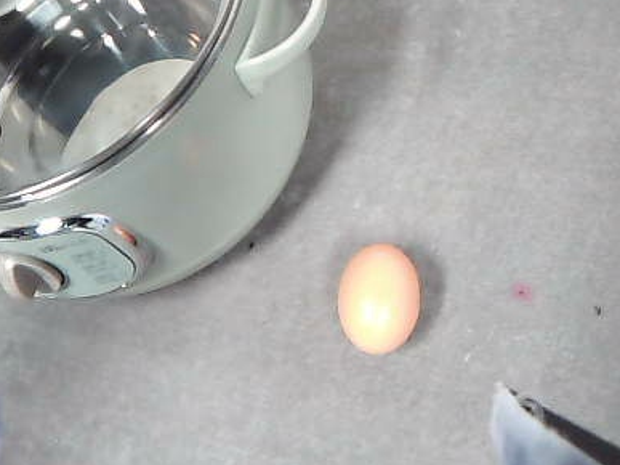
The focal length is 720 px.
### To grab the knob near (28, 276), should the gripper head left or right in the camera's view?
Left.

### Counting items across the picture from one side, which side, left or right, should you count from for the knob to be counted after the egg near (380, 287)?
Right.

### After a top-bottom mirror of this image, would the part of the pot near (92, 122) sit in the right or left half?
Left.

